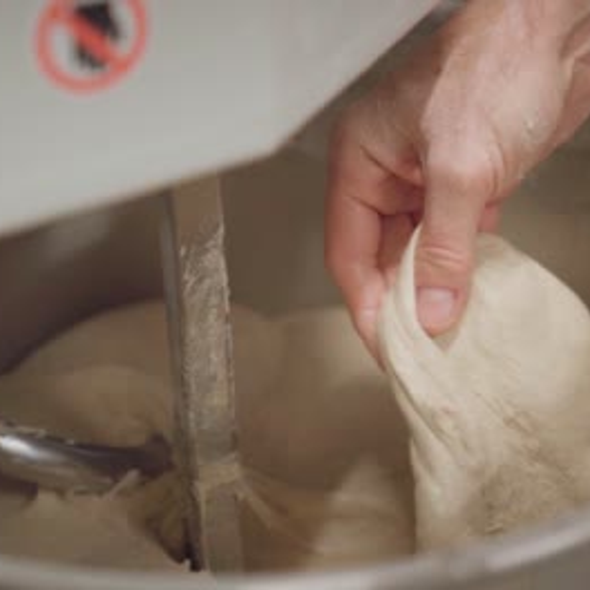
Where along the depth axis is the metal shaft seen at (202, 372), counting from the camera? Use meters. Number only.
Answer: 0.970
